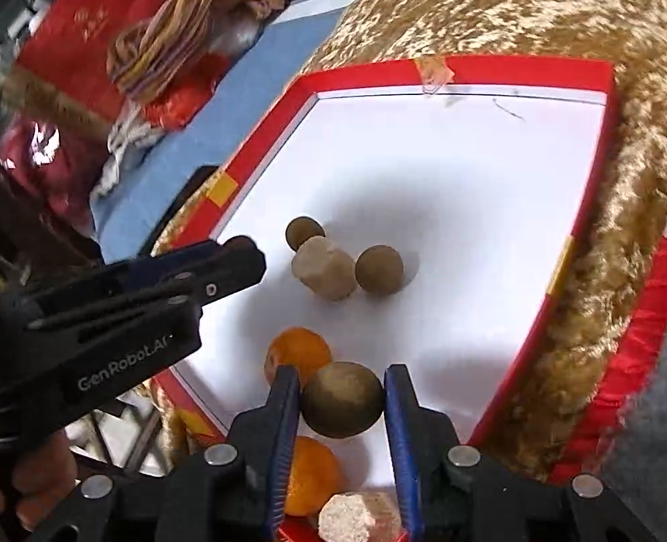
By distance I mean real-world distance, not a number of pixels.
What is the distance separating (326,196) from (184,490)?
0.222 m

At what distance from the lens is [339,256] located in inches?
7.72

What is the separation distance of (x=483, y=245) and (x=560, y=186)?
0.049 meters

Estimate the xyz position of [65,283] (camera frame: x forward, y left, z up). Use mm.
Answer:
(162, 124, -5)

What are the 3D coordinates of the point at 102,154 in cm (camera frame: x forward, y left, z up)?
(74.9, 48.6, 24.7)

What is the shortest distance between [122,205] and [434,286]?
1.751 feet

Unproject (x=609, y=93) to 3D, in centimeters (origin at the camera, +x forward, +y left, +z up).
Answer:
(14.9, -12.9, 8.4)

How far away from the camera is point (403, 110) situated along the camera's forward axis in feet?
0.886

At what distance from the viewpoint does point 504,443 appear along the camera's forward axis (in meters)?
0.131

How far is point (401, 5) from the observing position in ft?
1.137

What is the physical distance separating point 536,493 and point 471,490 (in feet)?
0.049

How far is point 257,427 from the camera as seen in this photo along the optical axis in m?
0.092

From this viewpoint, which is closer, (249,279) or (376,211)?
(249,279)

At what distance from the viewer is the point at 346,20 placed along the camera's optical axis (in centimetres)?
40.8

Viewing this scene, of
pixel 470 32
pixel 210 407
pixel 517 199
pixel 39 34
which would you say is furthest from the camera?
pixel 39 34

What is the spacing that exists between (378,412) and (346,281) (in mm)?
91

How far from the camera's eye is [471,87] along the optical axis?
238 mm

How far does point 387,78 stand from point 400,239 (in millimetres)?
142

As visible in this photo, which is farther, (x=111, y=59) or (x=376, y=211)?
(x=111, y=59)

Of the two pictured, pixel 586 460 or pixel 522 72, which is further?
pixel 522 72

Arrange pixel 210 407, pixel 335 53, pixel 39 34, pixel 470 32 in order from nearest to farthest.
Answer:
pixel 210 407 → pixel 470 32 → pixel 335 53 → pixel 39 34

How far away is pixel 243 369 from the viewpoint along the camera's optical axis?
23.1 centimetres

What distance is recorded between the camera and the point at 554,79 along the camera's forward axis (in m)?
0.189
